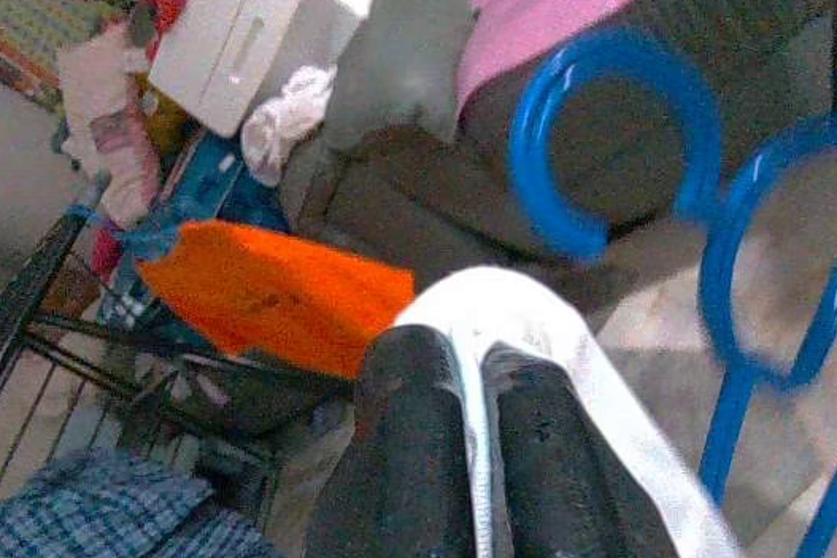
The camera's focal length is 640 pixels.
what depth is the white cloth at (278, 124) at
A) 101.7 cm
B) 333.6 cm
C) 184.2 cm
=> A) 101.7 cm
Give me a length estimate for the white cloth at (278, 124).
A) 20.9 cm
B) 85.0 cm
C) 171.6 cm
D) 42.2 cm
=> A) 20.9 cm
